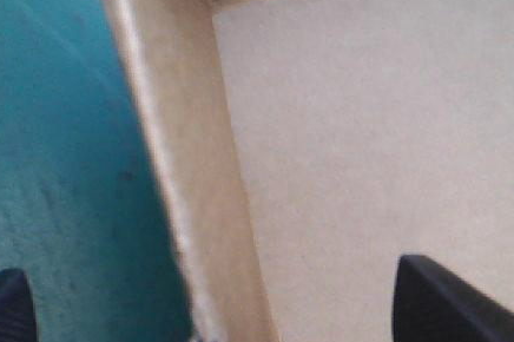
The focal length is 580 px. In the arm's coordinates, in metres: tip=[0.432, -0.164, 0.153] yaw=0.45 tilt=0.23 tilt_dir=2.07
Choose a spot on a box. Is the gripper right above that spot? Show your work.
Box: pixel (357, 71)
Going straight down, the gripper lands at: (214, 216)
Error right in the image ≈ 0.045 m
Error up in the image ≈ 0.046 m
Image right, in the arm's axes = (cos(yaw), sin(yaw)) = (cos(0.45), sin(0.45)) = (0.900, 0.435)
Image up, in the arm's axes = (-sin(yaw), cos(yaw)) = (-0.435, 0.900)
Move = error right × image right + error up × image up = 0.045 × (0.900, 0.435) + 0.046 × (-0.435, 0.900) = (0.020, 0.061) m
Target = tip + move = (0.432, -0.164) + (0.020, 0.061) = (0.452, -0.103) m
Distance to move = √(0.020² + 0.061²) = 0.064 m
Lined up (within 0.02 m)? 0.064 ≥ 0.02, so no
